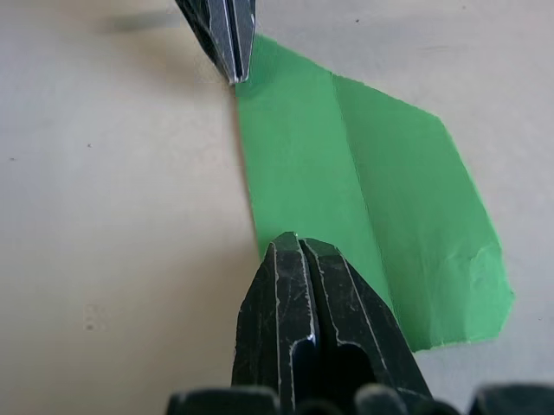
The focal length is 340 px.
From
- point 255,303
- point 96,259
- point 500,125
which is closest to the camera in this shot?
point 255,303

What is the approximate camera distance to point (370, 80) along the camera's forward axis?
14.9 cm

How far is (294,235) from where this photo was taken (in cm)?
9.6

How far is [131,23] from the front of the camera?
0.497 ft

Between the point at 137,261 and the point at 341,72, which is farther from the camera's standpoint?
the point at 341,72

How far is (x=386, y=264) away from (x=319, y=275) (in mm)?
43

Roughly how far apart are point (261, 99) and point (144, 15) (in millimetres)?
73

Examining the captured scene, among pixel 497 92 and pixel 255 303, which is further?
pixel 497 92

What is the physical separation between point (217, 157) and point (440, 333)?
0.305 feet

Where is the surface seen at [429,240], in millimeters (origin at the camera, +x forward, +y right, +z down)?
(109, 49, 12)

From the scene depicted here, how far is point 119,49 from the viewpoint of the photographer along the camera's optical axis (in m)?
0.14

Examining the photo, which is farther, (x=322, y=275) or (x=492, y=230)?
(x=492, y=230)

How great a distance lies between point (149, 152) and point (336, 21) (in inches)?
4.42

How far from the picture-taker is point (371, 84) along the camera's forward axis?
148 mm

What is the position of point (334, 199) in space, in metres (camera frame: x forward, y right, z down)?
(0.118, 0.020, -0.002)

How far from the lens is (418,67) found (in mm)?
156

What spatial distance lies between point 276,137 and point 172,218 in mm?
49

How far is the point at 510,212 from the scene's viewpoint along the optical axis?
122 mm

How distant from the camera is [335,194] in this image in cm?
11.9

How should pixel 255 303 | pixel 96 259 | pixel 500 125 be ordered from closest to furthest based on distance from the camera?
pixel 255 303, pixel 96 259, pixel 500 125

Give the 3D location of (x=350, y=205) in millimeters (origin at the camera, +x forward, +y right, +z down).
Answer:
(117, 25, 0)

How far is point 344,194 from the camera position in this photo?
0.389 ft
